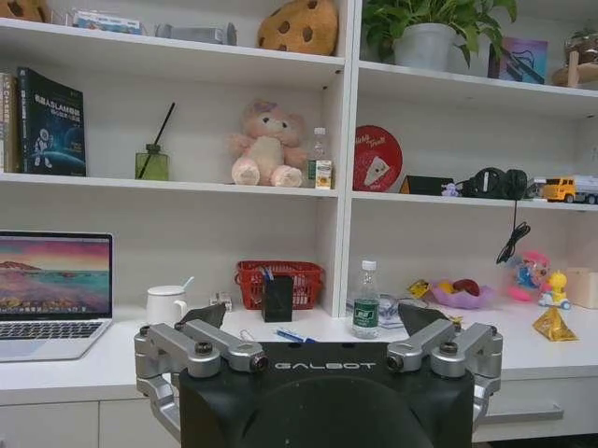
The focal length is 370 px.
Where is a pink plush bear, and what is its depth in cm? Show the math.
Location: (271, 156)
Opposite edges: (229, 143), (300, 143)
Size in the image = 300 - 229 = 71 px
True size ≈ 21.4 cm
Distance from the camera = focal length × true size / size in the image = 370 × 21.4 / 71 = 111.5 cm
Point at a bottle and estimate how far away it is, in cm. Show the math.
Location: (366, 305)
Opposite edges: (355, 299), (378, 300)
Size in the image = √((378 - 355)² + (300 - 299)²) = 23 px
True size ≈ 5.3 cm
Distance from the camera = focal length × true size / size in the image = 370 × 5.3 / 23 = 85.3 cm
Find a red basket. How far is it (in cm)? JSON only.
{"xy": [306, 274], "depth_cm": 103.0}
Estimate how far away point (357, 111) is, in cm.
120.3
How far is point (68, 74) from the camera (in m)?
1.044
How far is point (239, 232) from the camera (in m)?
1.164
